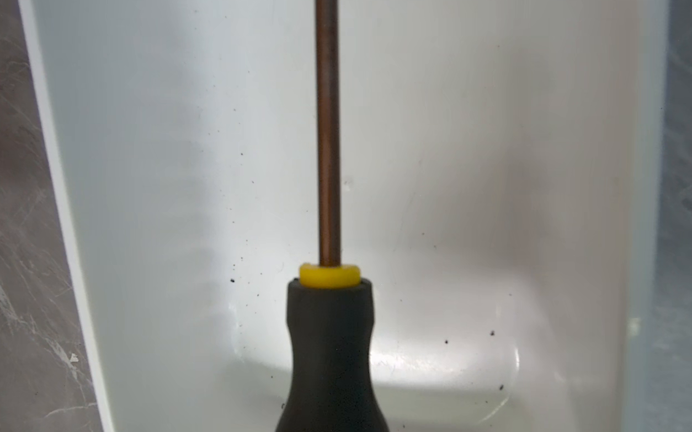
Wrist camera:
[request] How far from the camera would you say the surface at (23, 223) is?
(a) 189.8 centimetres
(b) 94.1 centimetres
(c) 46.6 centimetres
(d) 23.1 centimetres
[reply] (d)
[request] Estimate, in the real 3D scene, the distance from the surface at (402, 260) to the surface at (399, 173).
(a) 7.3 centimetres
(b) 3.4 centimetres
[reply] (b)
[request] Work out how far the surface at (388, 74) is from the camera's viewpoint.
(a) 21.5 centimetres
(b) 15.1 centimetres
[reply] (b)
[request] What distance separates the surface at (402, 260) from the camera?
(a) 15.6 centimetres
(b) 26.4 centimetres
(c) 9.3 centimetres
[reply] (a)
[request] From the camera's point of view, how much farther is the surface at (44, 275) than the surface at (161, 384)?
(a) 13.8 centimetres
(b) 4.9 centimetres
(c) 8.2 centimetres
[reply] (c)
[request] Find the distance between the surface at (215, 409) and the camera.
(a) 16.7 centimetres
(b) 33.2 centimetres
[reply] (a)
